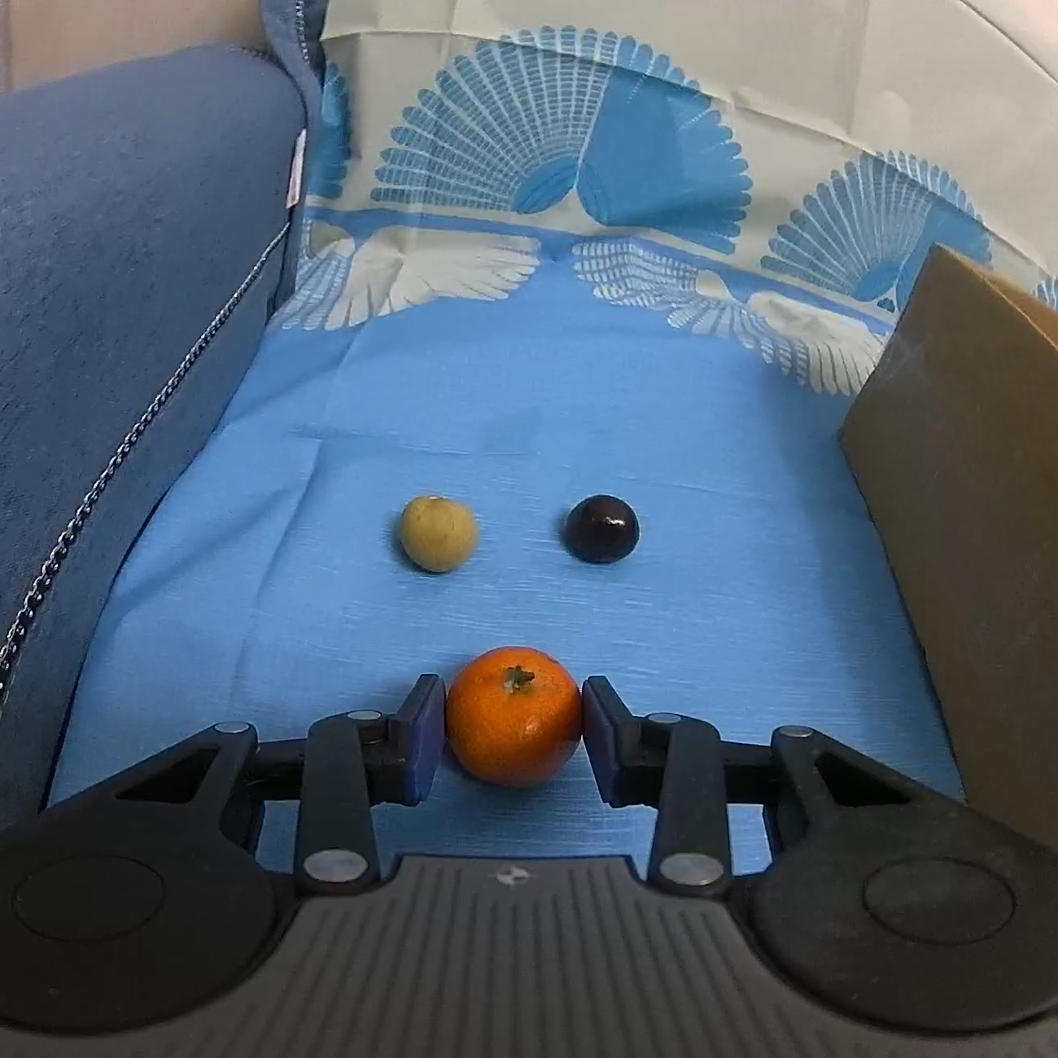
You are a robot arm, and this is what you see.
Operator: For the small yellow-brown fruit located at (439, 534), is its width over 52 mm?
A: No B: Yes
Robot: A
Operator: Between the patterned cloth located at (616, 163) and the tangerine located at (514, 713), what's the distance?
A: 396 mm B: 604 mm C: 921 mm
Robot: A
Operator: what depth is the cardboard box at
A: 169 mm B: 120 mm
Robot: A
Operator: Not the length, the width: how wide is the dark round fruit located at (601, 527)?
A: 29 mm B: 17 mm C: 6 mm D: 10 mm
Robot: A
